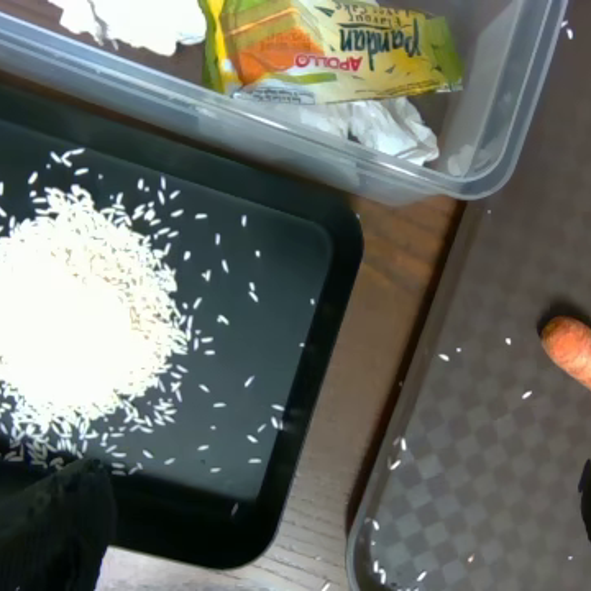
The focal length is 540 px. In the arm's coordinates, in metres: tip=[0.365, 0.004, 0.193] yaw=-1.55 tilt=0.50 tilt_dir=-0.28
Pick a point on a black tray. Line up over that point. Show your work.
Black tray: at (199, 516)
Spot straight below the gripper: (284, 365)
Gap right in the picture ~ -0.044 m
Gap up in the picture ~ -0.080 m
Picture right, in the arm's axes = (cos(yaw), sin(yaw)) = (cos(-1.55), sin(-1.55)) = (0.021, -1.000)
Picture up, in the arm's axes = (-sin(yaw), cos(yaw)) = (1.000, 0.021)
Move = gap right * picture right + gap up * picture up = -0.044 * (0.021, -1.000) + (-0.080) * (1.000, 0.021) = (-0.081, 0.042) m
Target = tip + move = (0.365, 0.004) + (-0.081, 0.042) = (0.284, 0.046) m
Length of the move = sqrt((-0.081)**2 + 0.042**2) = 0.091 m
Already lined up (within 0.02 m)? 0.091 >= 0.02, so no
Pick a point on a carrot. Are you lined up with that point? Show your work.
Carrot: at (581, 353)
Spot straight below the gripper: (284, 365)
Gap right in the picture ~ 0.160 m
Gap up in the picture ~ 0.009 m
Picture right, in the arm's axes = (cos(yaw), sin(yaw)) = (cos(-1.55), sin(-1.55)) = (0.021, -1.000)
Picture up, in the arm's axes = (-sin(yaw), cos(yaw)) = (1.000, 0.021)
Move = gap right * picture right + gap up * picture up = 0.160 * (0.021, -1.000) + 0.009 * (1.000, 0.021) = (0.012, -0.160) m
Target = tip + move = (0.365, 0.004) + (0.012, -0.160) = (0.377, -0.156) m
Length of the move = sqrt(0.012**2 + (-0.160)**2) = 0.160 m
Lined up (within 0.02 m)? 0.160 >= 0.02, so no
